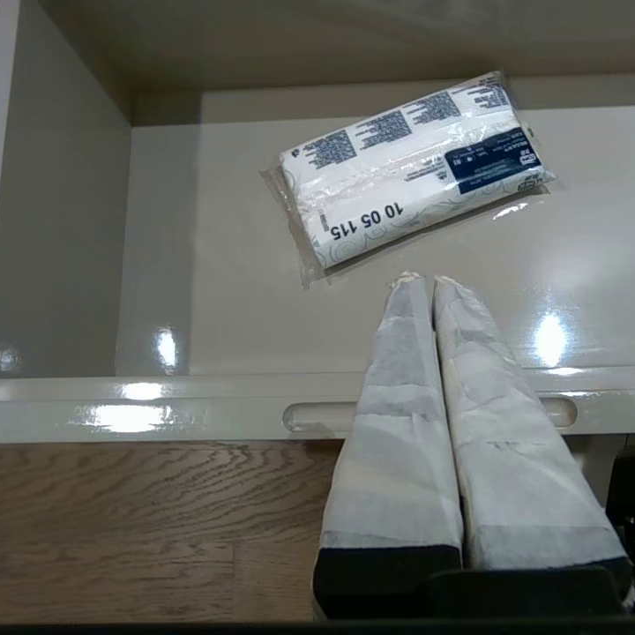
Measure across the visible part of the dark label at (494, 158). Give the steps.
True size: about 6.5 cm
Edges: (453, 174), (530, 145)
Apparent size = sqrt((530 - 453)^2 + (174 - 145)^2) = 82 px
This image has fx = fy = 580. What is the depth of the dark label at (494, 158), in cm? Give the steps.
Distance = focal length * true size / apparent size = 580 * 6.5 / 82 = 46.0 cm
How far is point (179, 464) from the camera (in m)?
0.832
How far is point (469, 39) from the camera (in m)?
0.440
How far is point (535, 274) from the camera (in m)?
0.457
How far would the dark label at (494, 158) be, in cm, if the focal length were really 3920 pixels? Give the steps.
Distance = focal length * true size / apparent size = 3920 * 6.5 / 82 = 310.7 cm
